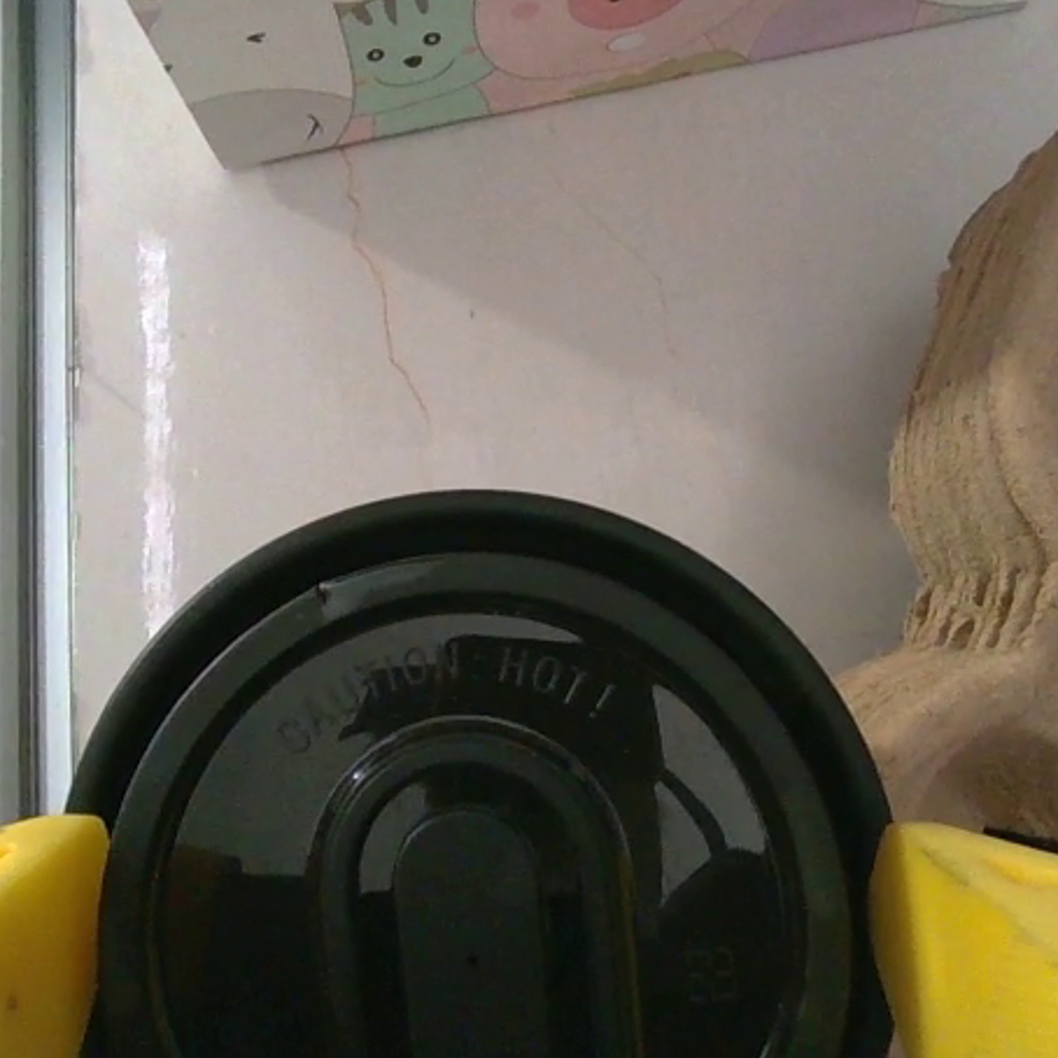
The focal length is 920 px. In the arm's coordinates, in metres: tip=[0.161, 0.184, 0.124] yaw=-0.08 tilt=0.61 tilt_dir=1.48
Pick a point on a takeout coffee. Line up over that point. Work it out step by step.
Takeout coffee: pixel (474, 770)
Where the gripper would land: (493, 863)
Offset right in the picture ≈ -0.002 m
Offset up in the picture ≈ 0.011 m
Picture right, in the arm's axes = (cos(yaw), sin(yaw)) = (cos(-0.08), sin(-0.08)) = (0.997, -0.080)
Picture up, in the arm's axes = (-sin(yaw), cos(yaw)) = (0.080, 0.997)
Move = offset right × picture right + offset up × picture up = -0.002 × (0.997, -0.080) + 0.011 × (0.080, 0.997) = (-0.001, 0.011) m
Target = tip + move = (0.161, 0.184) + (-0.001, 0.011) = (0.160, 0.195) m
Distance to move = √((-0.001)² + 0.011²) = 0.011 m
Lined up before the move (within 0.02 m)? 0.011 < 0.02, so yes
